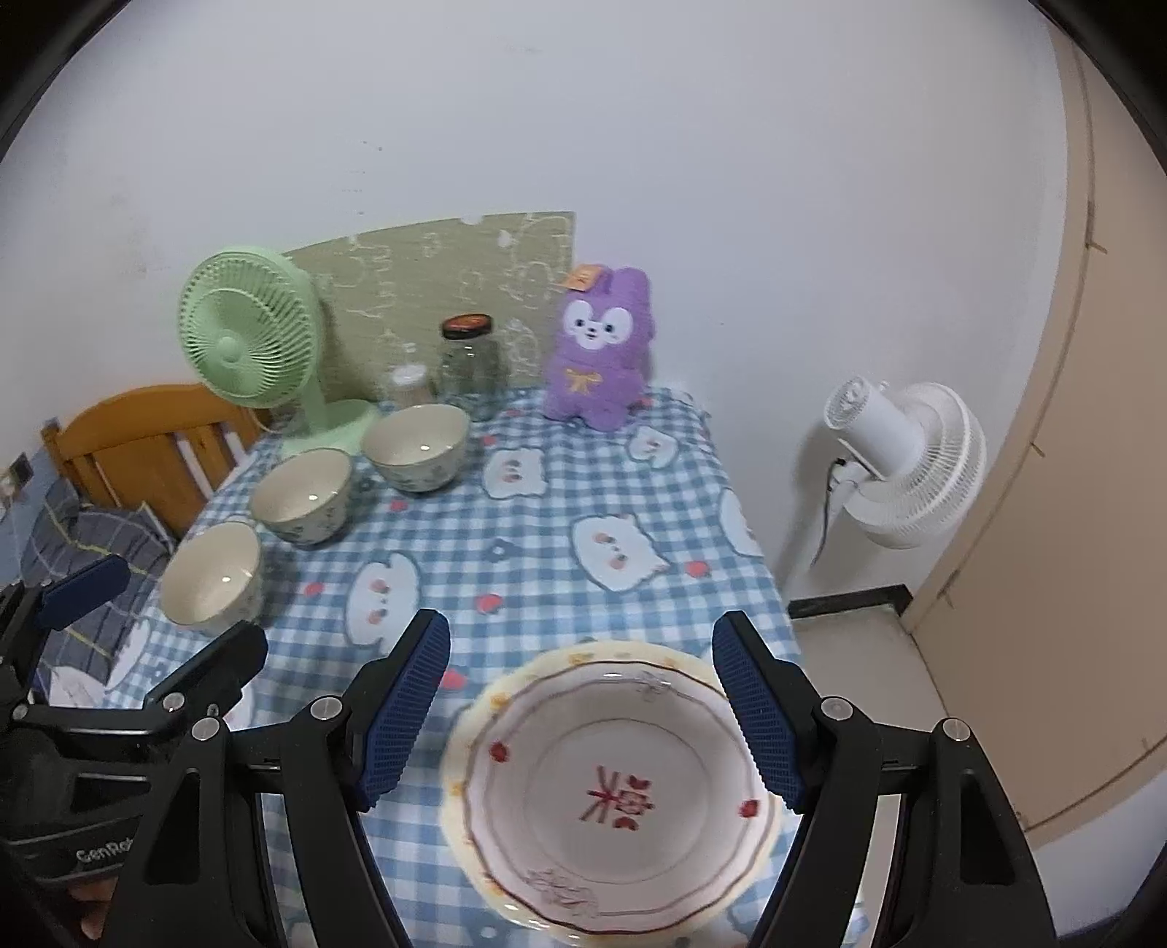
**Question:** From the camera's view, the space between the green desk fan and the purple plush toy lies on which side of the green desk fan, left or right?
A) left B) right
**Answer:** B

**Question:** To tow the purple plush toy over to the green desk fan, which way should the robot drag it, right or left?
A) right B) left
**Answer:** B

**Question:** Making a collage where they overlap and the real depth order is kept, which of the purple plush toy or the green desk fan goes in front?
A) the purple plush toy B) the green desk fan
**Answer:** B

